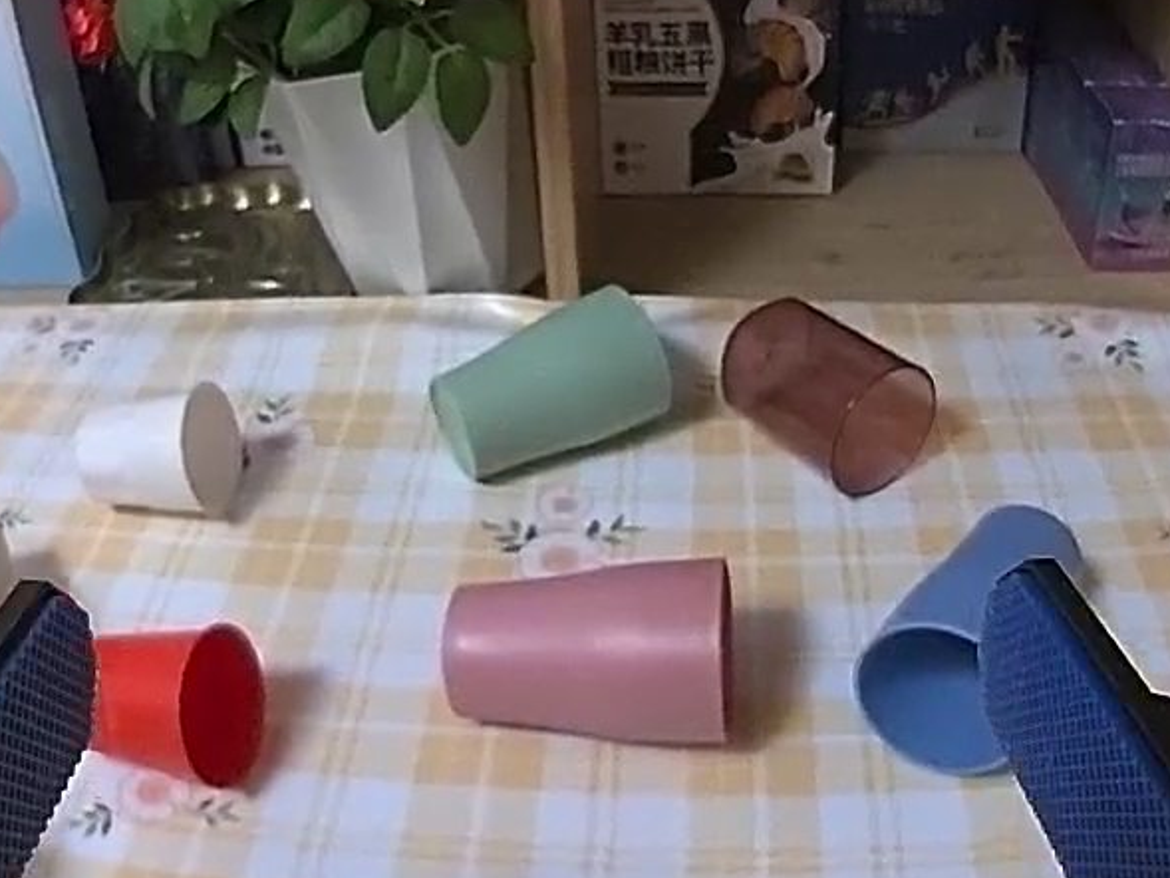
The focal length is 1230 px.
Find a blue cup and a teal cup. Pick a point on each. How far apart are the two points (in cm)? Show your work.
Blue cup: at (916, 680), depth ≈ 44.5 cm
Teal cup: at (585, 376), depth ≈ 58.1 cm
Difference in the image plane ≈ 16.6 cm
Depth difference = 58.1 − 44.5 = 13.6 cm
Straight-line distance = √(difference in the image plane² + depth difference²) = √(16.6² + 13.6²) = 21.5 cm
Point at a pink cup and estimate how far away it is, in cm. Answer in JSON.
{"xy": [606, 654], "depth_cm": 42.3}
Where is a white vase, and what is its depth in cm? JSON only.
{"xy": [420, 215], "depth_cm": 69.9}
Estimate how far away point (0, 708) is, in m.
0.092
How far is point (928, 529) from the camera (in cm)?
54.0
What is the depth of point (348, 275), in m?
0.768
